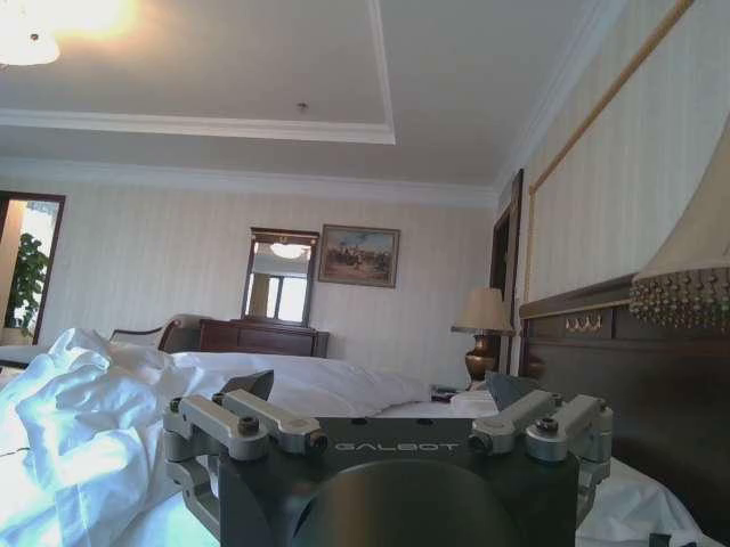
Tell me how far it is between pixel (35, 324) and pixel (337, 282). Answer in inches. Just about 129.8 inches.
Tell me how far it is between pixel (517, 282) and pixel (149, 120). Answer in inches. Just about 128.9 inches.
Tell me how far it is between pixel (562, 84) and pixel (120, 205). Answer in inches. Just about 173.3 inches.
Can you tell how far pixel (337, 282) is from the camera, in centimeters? It's about 442.0 centimeters away.
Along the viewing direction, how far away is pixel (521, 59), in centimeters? 238.7 centimeters from the camera.
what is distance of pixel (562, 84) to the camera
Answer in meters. Approximately 2.376 meters.
